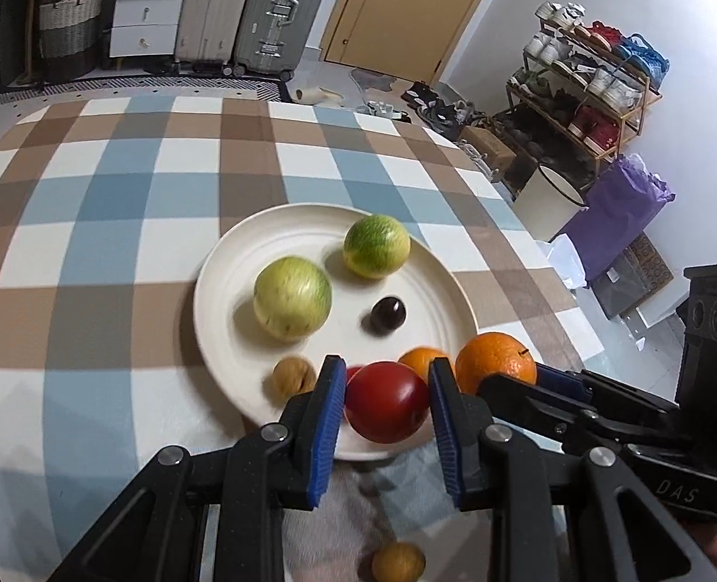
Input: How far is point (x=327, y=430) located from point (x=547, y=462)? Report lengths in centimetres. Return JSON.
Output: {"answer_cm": 5.9}
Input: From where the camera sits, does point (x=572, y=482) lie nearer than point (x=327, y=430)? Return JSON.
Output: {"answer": true}
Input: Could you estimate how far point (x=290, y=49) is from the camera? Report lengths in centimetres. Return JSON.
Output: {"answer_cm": 140.4}
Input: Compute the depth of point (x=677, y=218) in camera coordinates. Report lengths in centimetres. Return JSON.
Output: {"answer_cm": 99.0}
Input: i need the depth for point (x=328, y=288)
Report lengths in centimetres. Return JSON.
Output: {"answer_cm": 20.8}
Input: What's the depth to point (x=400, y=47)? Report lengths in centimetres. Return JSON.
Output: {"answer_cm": 202.2}
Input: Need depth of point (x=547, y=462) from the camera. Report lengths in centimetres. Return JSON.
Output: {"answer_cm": 7.1}
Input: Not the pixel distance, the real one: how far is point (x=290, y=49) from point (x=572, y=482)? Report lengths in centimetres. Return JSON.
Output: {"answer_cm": 186.7}
